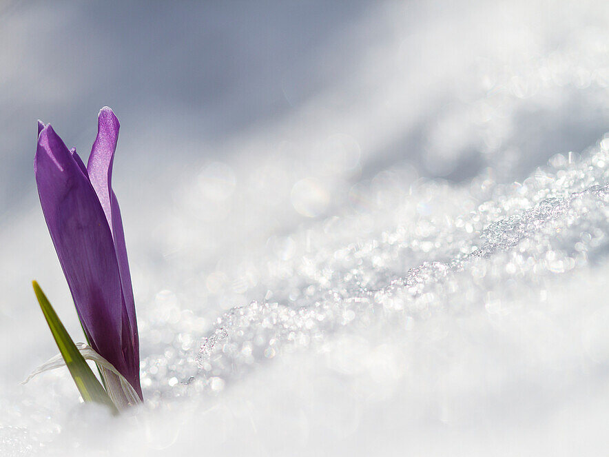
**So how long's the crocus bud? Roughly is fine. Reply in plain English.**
The real-world length of the crocus bud comes to approximately 41 mm.

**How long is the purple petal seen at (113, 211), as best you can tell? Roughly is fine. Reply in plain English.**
End to end, the purple petal seen at (113, 211) spans about 41 mm.

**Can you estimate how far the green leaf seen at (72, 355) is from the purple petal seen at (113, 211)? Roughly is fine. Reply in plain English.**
The estimated distance from the green leaf seen at (72, 355) to the purple petal seen at (113, 211) is 22 mm.

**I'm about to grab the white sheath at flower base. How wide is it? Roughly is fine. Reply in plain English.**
The physical width of the white sheath at flower base comes out to 4 mm.

